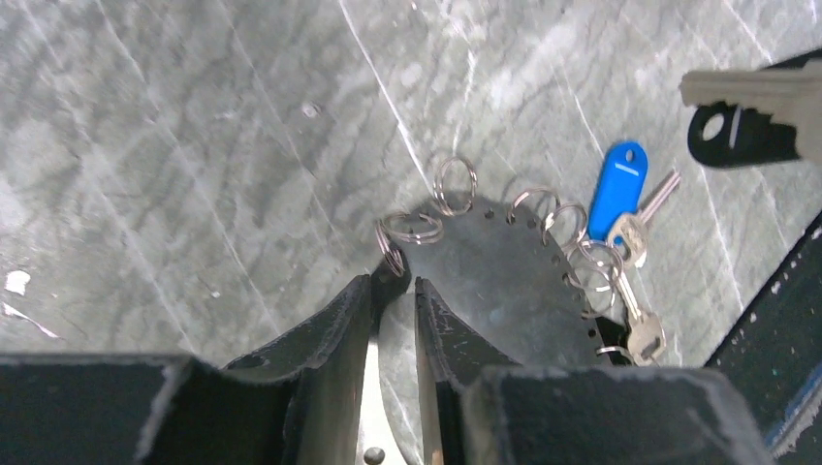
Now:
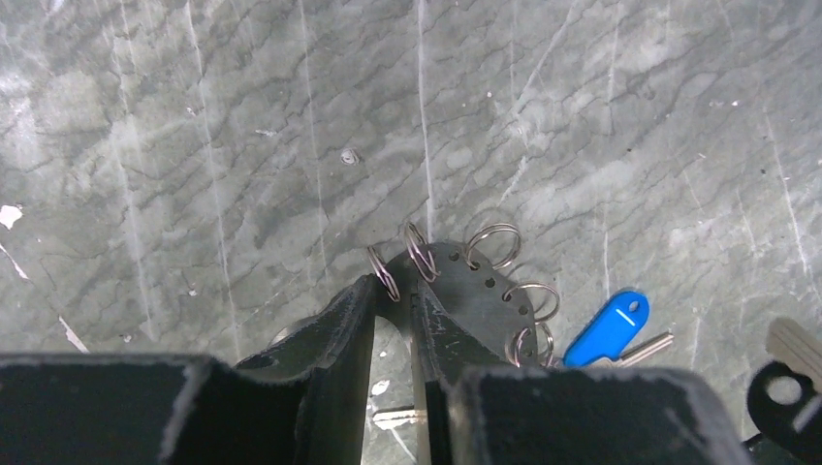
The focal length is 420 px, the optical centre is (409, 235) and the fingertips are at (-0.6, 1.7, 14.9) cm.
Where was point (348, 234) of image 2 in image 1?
[338, 184]
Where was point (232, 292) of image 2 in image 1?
[252, 279]
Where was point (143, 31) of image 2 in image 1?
[77, 61]
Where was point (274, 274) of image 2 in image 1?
[285, 247]
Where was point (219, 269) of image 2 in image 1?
[232, 262]
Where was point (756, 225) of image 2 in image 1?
[709, 39]
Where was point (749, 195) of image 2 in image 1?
[691, 12]
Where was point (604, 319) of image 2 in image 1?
[608, 178]
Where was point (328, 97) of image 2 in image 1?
[269, 61]
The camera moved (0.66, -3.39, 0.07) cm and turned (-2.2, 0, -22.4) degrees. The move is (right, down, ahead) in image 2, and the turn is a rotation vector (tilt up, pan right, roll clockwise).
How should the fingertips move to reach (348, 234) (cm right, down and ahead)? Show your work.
Same point in image 1: (338, 184)
Lens distortion: small
Without the rotation = (338, 184) rotated by (2.2, 0, 22.4) degrees = (366, 145)
Parallax in y = 145 − 234 = -89 px
Pixels from centre = 145 − 235 = -90 px
Depth = (focal length × move down − pixels from centre × move ahead) / parallax = (420 × (-3.39) − (-90) × 0.07) / (-89) = (-1423.8 − (-6.3)) / (-89) = -1417.5 / (-89) = 15.9 cm
Right of the camera = (x − centre x) × depth / focal length = (348 − 409) × 15.9 / 420 = -2.3 cm
Down from the camera = (y − centre y) × depth / focal length = (234 − 235) × 15.9 / 420 = 0.0 cm
From the fingertips = (right, down, depth) − fingertips = (-2.3, 0.0, 15.9) − (-0.6, 1.7, 14.9) = (-1.7, -1.7, 1.0) cm
Would the fingertips close on that exact spot? no
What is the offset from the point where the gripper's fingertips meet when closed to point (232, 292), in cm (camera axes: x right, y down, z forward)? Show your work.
Same point in image 1: (252, 279)
Lens distortion: small
Without the rotation = (252, 279) rotated by (2.2, 0, 22.4) degrees = (250, 200)
Parallax in y = 200 − 292 = -92 px
Pixels from centre = 200 − 235 = -35 px
Depth = (focal length × move down − pixels from centre × move ahead) / parallax = (420 × (-3.39) − (-35) × 0.07) / (-92) = (-1423.8 − (-2.45)) / (-92) = -1421.35 / (-92) = 15.4 cm
Right of the camera = (x − centre x) × depth / focal length = (232 − 409) × 15.4 / 420 = -6.5 cm
Down from the camera = (y − centre y) × depth / focal length = (292 − 235) × 15.4 / 420 = 2.1 cm
From the fingertips = (right, down, depth) − fingertips = (-6.5, 2.1, 15.4) − (-0.6, 1.7, 14.9) = (-5.9, 0.4, 0.5) cm
Would the fingertips close on that exact spot? no
